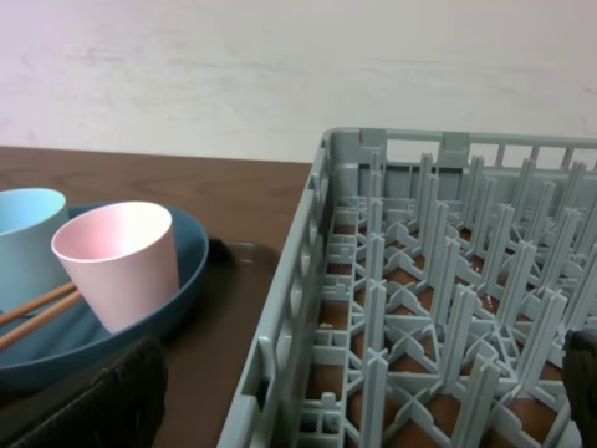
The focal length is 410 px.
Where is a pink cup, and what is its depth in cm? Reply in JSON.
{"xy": [123, 229], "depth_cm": 31.0}
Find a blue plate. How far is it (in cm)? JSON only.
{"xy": [65, 334], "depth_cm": 30.7}
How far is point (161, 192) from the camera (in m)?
0.520
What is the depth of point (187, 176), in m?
0.566
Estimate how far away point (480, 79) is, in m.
0.531
